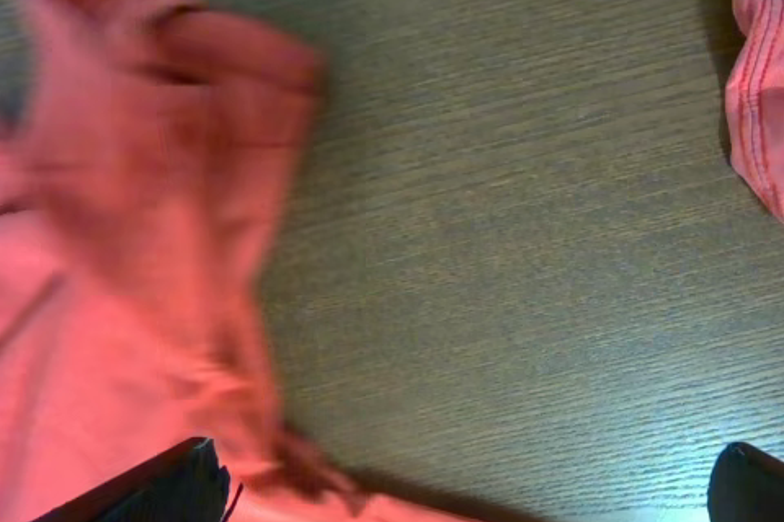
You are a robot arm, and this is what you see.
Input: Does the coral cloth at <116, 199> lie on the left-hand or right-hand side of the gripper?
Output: left
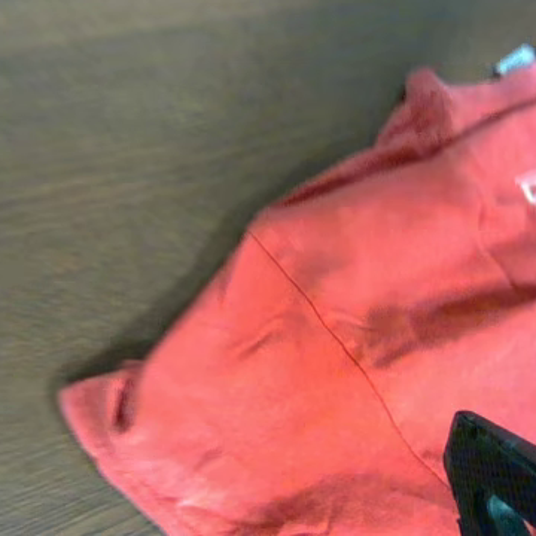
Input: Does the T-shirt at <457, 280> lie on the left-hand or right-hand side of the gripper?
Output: right
